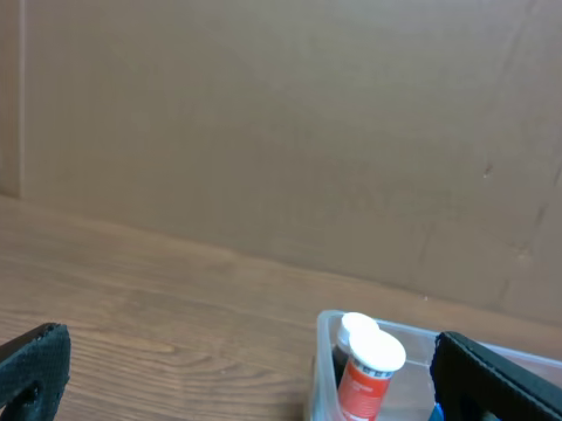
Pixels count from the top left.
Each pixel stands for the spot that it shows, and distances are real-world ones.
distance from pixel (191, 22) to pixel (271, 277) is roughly 385 millimetres
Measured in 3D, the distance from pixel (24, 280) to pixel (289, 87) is 428 millimetres.
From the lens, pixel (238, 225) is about 614 millimetres away.
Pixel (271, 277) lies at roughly 574 millimetres from the camera.
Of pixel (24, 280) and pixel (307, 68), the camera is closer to pixel (24, 280).
